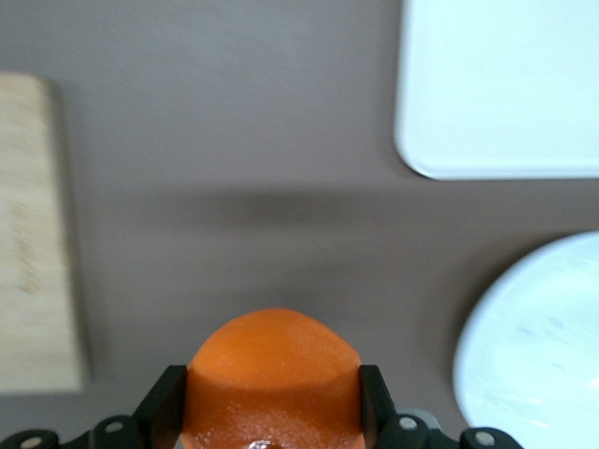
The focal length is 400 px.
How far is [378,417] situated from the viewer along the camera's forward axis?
0.383 feet

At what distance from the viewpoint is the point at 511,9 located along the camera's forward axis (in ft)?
0.96

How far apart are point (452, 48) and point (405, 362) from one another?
265 millimetres

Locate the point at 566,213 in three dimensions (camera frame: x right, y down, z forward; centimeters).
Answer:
(23.0, -0.9, 33.9)

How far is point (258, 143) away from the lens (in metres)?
0.30

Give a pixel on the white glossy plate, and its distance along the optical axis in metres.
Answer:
(549, 350), 0.363 metres

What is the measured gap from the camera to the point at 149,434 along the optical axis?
117 millimetres

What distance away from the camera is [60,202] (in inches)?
11.11

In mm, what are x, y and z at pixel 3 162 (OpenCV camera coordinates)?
(-202, -42, 267)

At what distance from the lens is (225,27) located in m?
0.28

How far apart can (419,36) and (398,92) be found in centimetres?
4.1

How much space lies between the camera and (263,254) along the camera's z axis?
319 mm

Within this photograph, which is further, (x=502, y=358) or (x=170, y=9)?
(x=502, y=358)

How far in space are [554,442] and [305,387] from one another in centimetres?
37.4

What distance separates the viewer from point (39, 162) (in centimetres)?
27.0

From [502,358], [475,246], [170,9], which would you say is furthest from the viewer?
[502,358]

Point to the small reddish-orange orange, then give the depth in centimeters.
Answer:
[273, 386], 13.6 centimeters

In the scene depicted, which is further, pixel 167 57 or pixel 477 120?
pixel 477 120

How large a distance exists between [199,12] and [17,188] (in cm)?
17.5
